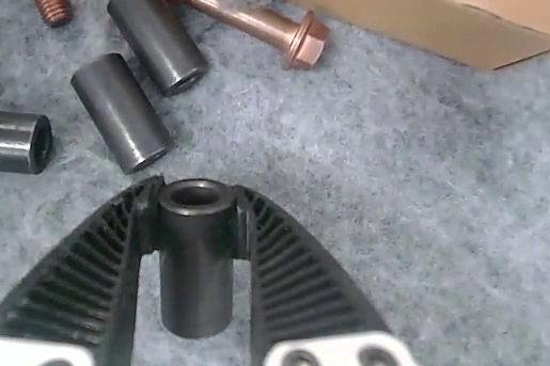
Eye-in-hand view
(1) In the real world, how long is the sleeve?
Solution: 3.9 centimeters.
(2) Estimate the distance from the camera to the sleeve.
Solution: 11.6 centimeters.
(3) Please work out how wide the sleeve is.
Solution: 1.8 centimeters.
